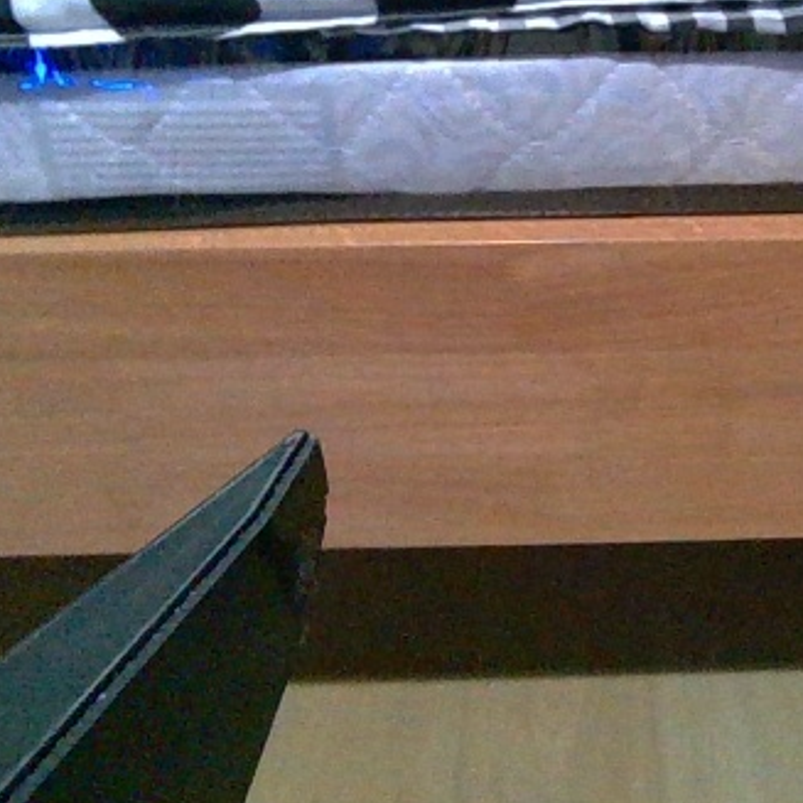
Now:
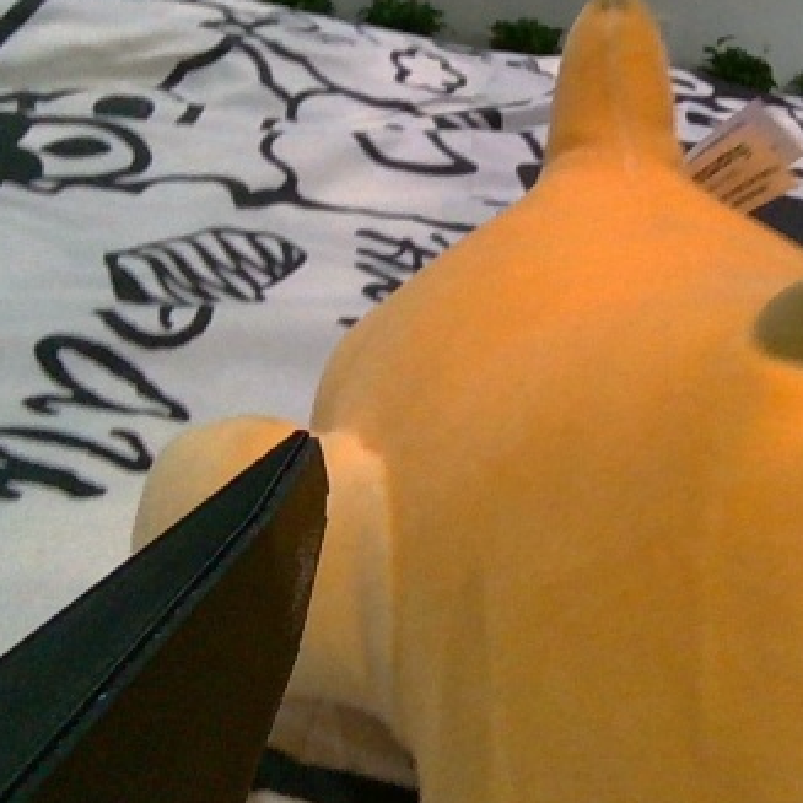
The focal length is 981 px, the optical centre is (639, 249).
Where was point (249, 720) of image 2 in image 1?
on the gripper
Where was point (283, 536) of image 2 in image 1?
on the gripper
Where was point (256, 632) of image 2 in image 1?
on the gripper
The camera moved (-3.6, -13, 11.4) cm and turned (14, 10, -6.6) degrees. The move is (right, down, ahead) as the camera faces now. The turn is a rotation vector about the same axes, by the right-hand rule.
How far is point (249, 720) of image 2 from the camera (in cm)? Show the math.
Same point in image 1: it moves with the camera, so can't triangulate
Estimated depth ~ 8.6 cm
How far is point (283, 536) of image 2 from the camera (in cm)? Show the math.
Same point in image 1: it moves with the camera, so can't triangulate
Estimated depth ~ 9.0 cm
